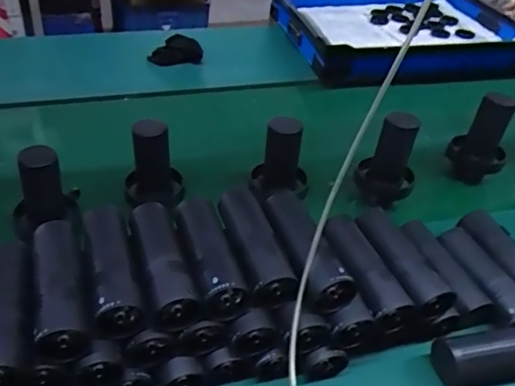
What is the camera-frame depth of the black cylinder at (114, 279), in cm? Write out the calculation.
Edge pixels: (99, 207), (125, 337)
Physical size across the line of sight ≈ 15.3 cm
Apparent size = √((125 - 99)² + (337 - 207)²) = 133 px
Focal length ≈ 500 px
Depth = focal length × physical size / apparent size = 500 × 15.3 / 133 = 57.5 cm
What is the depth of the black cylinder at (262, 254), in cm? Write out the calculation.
Edge pixels: (233, 189), (282, 302)
Physical size across the line of sight ≈ 15.2 cm
Apparent size = √((282 - 233)² + (302 - 189)²) = 123 px
Depth = focal length × physical size / apparent size = 500 × 15.2 / 123 = 61.8 cm
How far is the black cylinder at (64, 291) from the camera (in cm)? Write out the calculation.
Edge pixels: (60, 220), (62, 361)
Physical size across the line of sight ≈ 15.5 cm
Apparent size = √((62 - 60)² + (361 - 220)²) = 141 px
Depth = focal length × physical size / apparent size = 500 × 15.5 / 141 = 55.0 cm
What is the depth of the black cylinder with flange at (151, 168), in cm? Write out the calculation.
Edge pixels: (153, 119), (153, 201)
Physical size across the line of sight ≈ 12.6 cm
Apparent size = 201 - 119 = 82 px
Depth = focal length × physical size / apparent size = 500 × 12.6 / 82 = 76.8 cm
